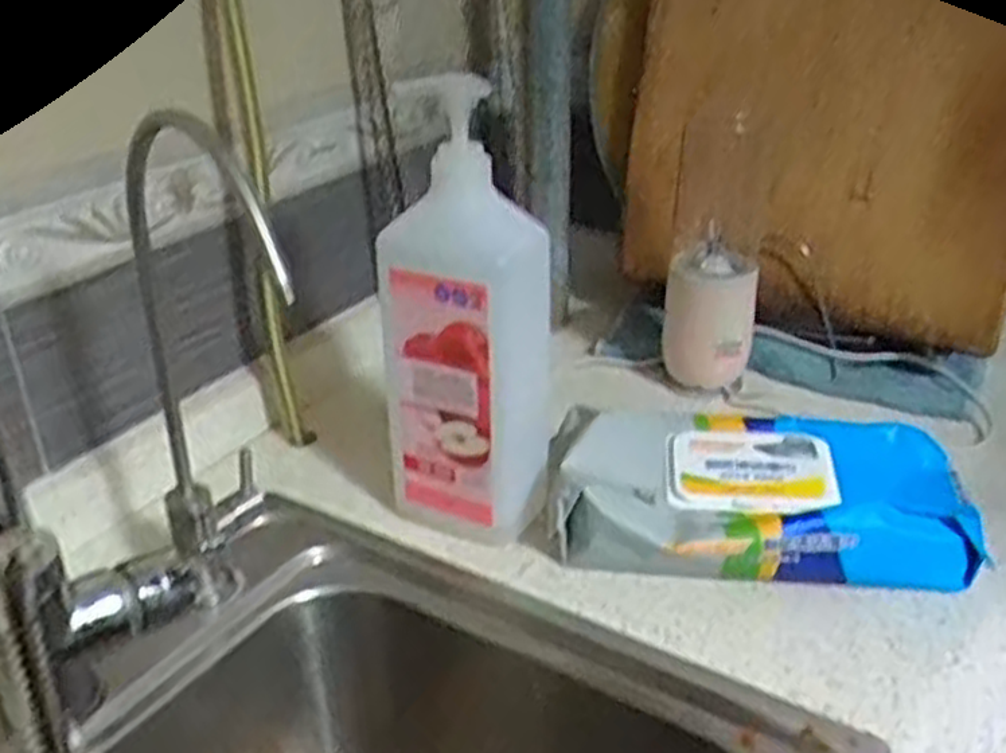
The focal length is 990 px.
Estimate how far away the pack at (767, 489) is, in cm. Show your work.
Edges: (548, 492), (981, 515)
Real size ≈ 28.7 cm
Size in pixels = sqrt((981 - 548)^2 + (515 - 492)^2) = 434 px
Distance = focal length * real size / size in pixels = 990 * 28.7 / 434 = 65.5 cm
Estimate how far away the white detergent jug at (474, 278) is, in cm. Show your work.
Edges: (465, 73), (465, 536)
Real size ≈ 29.3 cm
Size in pixels = 536 - 73 = 463 px
Distance = focal length * real size / size in pixels = 990 * 29.3 / 463 = 62.7 cm
